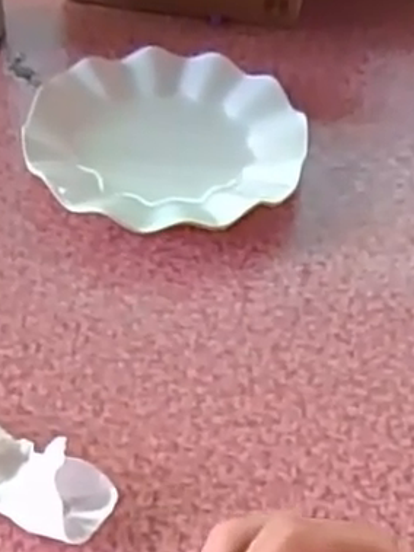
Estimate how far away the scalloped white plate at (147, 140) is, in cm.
61.5
